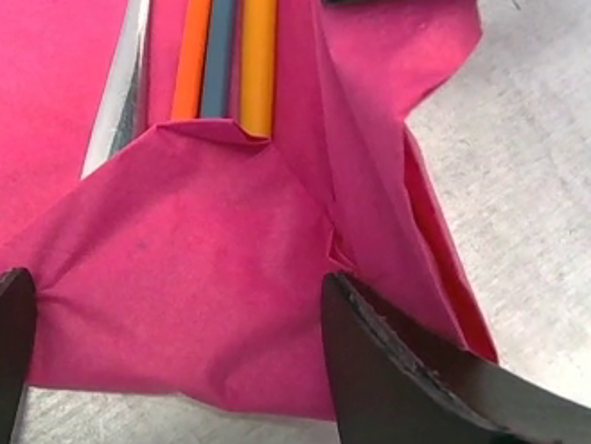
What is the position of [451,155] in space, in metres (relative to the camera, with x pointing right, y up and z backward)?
(0.040, 0.017, -0.189)

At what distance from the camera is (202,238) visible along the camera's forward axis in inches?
6.13

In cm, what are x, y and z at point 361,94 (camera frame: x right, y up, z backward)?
(0.8, 1.6, -8.8)

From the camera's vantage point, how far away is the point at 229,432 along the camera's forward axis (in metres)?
0.15

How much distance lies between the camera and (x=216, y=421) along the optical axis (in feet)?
0.50

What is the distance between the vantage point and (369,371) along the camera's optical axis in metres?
0.11

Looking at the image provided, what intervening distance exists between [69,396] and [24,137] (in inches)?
2.32

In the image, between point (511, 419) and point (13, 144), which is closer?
point (511, 419)

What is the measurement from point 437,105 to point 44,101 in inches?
3.99

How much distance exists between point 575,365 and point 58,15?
15.2cm

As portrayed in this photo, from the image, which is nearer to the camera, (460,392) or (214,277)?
(460,392)

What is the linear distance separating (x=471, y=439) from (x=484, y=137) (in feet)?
0.44

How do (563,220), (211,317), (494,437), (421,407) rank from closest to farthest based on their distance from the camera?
(494,437) → (421,407) → (211,317) → (563,220)

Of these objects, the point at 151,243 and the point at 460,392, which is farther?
the point at 151,243

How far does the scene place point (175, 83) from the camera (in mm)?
169

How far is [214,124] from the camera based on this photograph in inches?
6.09

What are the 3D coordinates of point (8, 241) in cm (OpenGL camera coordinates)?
(-6.2, -0.4, -14.6)

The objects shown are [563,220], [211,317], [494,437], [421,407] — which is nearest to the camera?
[494,437]

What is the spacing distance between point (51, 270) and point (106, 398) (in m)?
0.03

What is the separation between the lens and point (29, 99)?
15.9cm

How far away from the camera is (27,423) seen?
0.464ft

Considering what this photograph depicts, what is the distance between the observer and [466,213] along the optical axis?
0.18 metres

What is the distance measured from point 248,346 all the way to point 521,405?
0.256 ft
